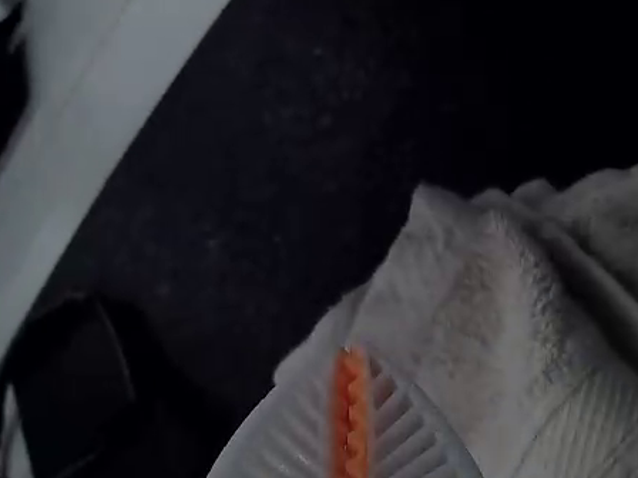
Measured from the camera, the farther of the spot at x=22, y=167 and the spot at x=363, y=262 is the spot at x=22, y=167.
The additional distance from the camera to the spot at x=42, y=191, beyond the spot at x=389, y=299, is 37 cm.
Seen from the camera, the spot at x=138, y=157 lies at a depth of 46 cm.
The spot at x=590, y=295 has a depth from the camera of 21 cm.
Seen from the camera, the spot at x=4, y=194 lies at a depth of 69 cm.
